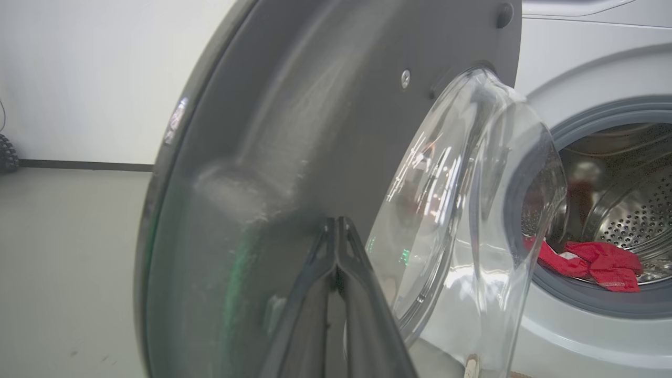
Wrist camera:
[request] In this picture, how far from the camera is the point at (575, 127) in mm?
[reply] 369 mm
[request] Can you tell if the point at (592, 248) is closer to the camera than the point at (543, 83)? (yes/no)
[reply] no
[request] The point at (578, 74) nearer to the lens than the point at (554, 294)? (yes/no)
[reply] yes
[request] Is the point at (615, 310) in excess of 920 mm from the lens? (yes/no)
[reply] no
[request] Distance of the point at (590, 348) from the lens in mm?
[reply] 425 mm
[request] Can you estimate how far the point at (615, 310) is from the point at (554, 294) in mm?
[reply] 85 mm
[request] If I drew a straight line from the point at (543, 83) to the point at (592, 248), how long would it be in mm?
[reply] 332 mm
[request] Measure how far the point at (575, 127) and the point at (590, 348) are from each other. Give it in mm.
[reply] 381 mm
